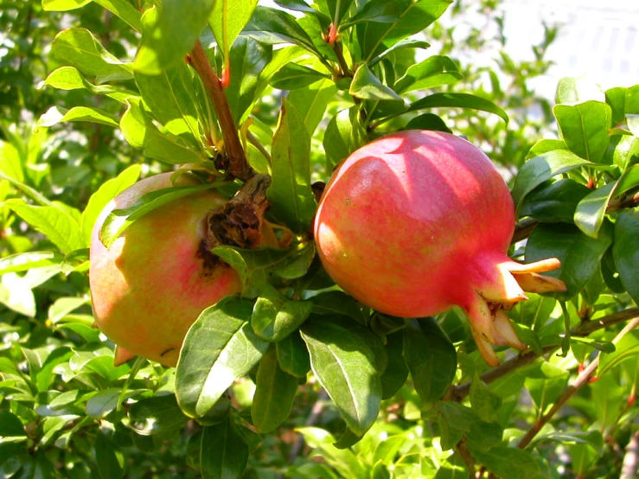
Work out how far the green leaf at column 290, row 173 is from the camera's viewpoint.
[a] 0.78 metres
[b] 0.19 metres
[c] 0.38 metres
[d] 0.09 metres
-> c
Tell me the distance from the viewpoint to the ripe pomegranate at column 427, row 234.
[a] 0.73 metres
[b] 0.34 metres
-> b
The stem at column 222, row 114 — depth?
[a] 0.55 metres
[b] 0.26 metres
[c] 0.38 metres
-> c
